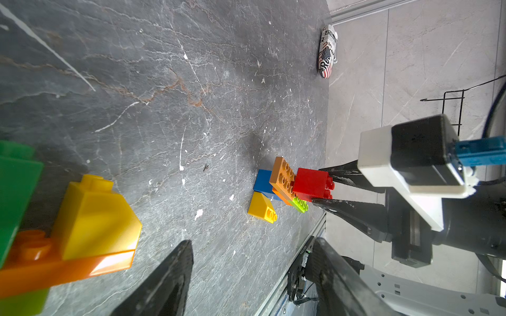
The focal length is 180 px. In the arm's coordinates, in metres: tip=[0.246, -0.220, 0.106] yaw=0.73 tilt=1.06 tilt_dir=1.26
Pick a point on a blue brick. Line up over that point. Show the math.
Blue brick: pixel (263, 180)
Going straight down, the gripper lands at: (159, 216)
Offset right in the picture ≈ 0.150 m
Offset up in the picture ≈ 0.007 m
Picture right, in the arm's axes = (cos(yaw), sin(yaw)) = (cos(0.73), sin(0.73)) = (0.745, 0.667)
Picture up, in the arm's axes = (-sin(yaw), cos(yaw)) = (-0.667, 0.745)
Move = offset right * picture right + offset up * picture up = 0.150 * (0.745, 0.667) + 0.007 * (-0.667, 0.745) = (0.107, 0.105) m
Target = tip + move = (0.246, -0.220) + (0.107, 0.105) = (0.353, -0.115) m
Distance to move = sqrt(0.107^2 + 0.105^2) = 0.150 m
Lined up before the move (within 0.02 m)? 0.150 >= 0.02, so no
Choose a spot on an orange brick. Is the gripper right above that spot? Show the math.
Orange brick: pixel (54, 265)
Going straight down, the gripper lands at: (159, 216)
Offset right in the picture ≈ -0.063 m
Offset up in the picture ≈ 0.005 m, after correcting for the viewing angle (in raw pixels, the point is below the landing spot)
Picture right, in the arm's axes = (cos(yaw), sin(yaw)) = (cos(0.73), sin(0.73)) = (0.745, 0.667)
Picture up, in the arm's axes = (-sin(yaw), cos(yaw)) = (-0.667, 0.745)
Move = offset right * picture right + offset up * picture up = -0.063 * (0.745, 0.667) + 0.005 * (-0.667, 0.745) = (-0.050, -0.038) m
Target = tip + move = (0.246, -0.220) + (-0.050, -0.038) = (0.196, -0.258) m
Distance to move = sqrt((-0.050)^2 + (-0.038)^2) = 0.063 m
Lined up (within 0.02 m)? 0.063 >= 0.02, so no
